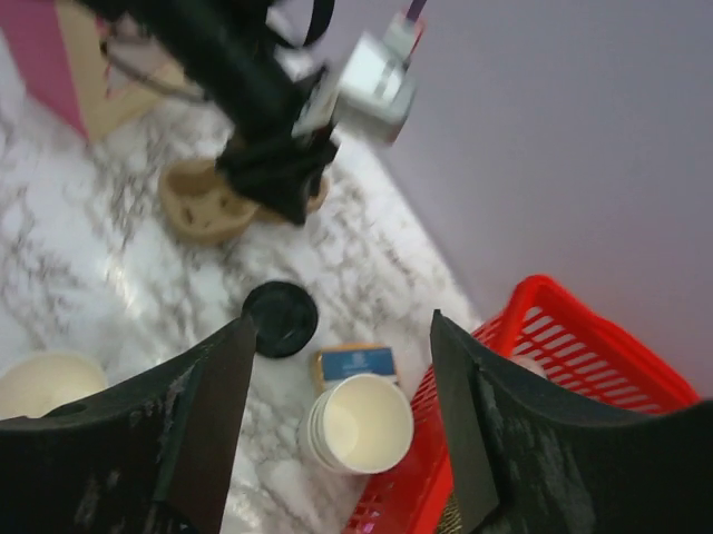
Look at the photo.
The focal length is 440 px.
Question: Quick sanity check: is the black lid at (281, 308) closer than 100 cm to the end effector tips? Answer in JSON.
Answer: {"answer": true}

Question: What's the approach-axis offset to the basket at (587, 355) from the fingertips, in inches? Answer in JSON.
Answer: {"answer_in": 6.2}

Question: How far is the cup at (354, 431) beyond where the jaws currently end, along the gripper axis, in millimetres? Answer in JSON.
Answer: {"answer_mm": 99}

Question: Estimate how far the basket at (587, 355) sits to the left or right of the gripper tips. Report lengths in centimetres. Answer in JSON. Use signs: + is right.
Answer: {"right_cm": 26.2}

